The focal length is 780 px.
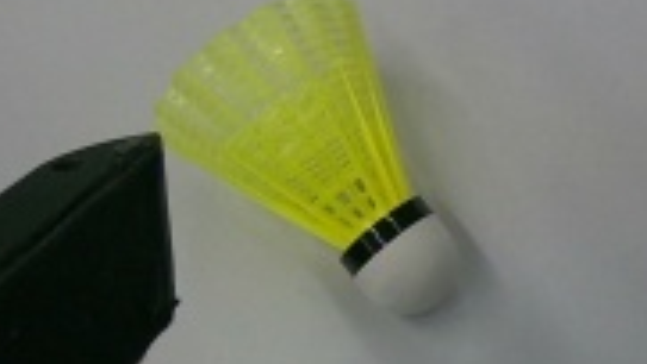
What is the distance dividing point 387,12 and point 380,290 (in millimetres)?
104

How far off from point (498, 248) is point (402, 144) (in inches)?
1.74

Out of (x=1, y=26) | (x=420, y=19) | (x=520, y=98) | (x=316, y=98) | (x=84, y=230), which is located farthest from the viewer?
(x=1, y=26)

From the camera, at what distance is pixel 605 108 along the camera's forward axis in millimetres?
220

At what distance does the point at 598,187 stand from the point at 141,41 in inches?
6.32

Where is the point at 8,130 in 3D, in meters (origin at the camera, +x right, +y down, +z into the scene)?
(-0.098, -0.018, 0.270)

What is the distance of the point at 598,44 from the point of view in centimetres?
23.1

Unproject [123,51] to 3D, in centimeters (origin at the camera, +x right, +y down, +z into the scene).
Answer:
(-6.6, -4.5, 27.5)

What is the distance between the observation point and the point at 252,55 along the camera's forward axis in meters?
0.191

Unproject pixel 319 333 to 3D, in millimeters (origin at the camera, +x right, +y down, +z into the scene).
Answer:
(0, 39, 211)

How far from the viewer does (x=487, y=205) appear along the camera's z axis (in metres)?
0.216

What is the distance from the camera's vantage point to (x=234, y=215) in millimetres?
235

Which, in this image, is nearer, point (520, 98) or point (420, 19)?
point (520, 98)

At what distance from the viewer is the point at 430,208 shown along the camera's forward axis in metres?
0.202

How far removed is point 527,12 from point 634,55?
0.125 ft

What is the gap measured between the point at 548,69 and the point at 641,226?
0.058m

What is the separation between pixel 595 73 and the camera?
22.7cm

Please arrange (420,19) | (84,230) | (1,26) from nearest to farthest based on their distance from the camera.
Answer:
(84,230) → (420,19) → (1,26)

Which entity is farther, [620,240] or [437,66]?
[437,66]

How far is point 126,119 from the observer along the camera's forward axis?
10.26 inches

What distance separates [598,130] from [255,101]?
0.325 ft

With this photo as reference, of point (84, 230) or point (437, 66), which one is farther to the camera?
point (437, 66)

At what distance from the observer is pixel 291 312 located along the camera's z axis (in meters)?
0.216
